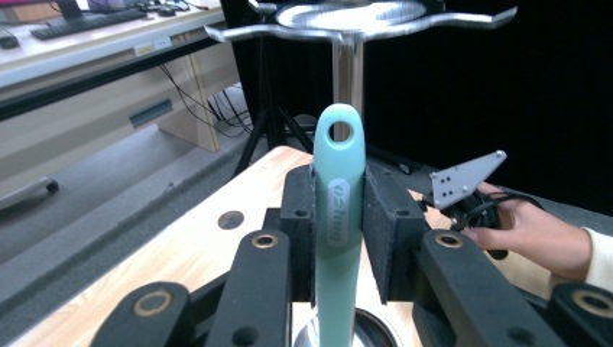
[request] Say the depth of the surface at (x=404, y=304). Measure in meters.
[reply] 0.435 metres.
[request] In three-dimensional space, how far apart are the teal handle near (x=339, y=217) and the surface at (x=551, y=276)? Measure in meters.
[reply] 0.461 metres.
[request] distance camera the teal handle near (x=339, y=217)
Measure in meters.
[reply] 0.112 metres.
[request] Please determine how far apart the surface at (x=404, y=304) and the surface at (x=29, y=321) are. Measure in meters.
[reply] 1.281 metres.
[request] is the surface at (x=479, y=103) closer than 3 metres to the camera
[reply] Yes.
